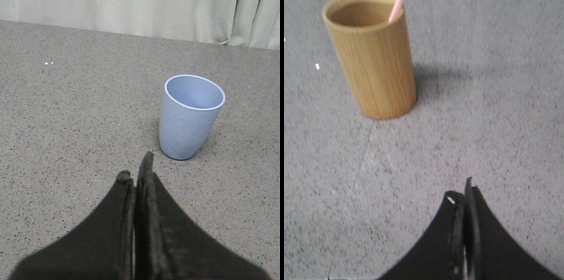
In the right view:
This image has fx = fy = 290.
image from the wrist: is it up or down to get on the holder at [375, 61] -> up
Should the end effector go left or right so it's aligned with the holder at [375, 61]? -> left
How much does the wrist need to advance for the fingertips to be even with the holder at [375, 61]? Use inches. -> about 8.1 in
